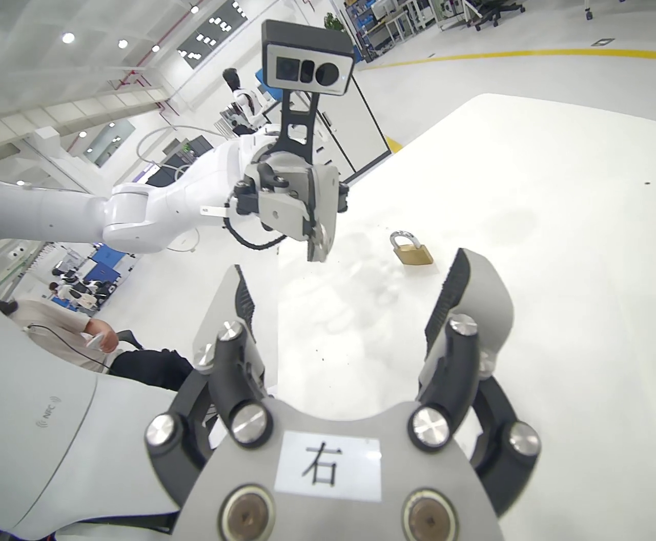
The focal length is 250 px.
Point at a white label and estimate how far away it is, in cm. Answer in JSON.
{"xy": [315, 464], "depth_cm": 5.6}
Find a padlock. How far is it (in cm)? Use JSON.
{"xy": [411, 254], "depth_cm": 32.2}
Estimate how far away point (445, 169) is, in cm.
43.7
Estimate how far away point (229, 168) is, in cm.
34.0
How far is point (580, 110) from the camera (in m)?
0.340
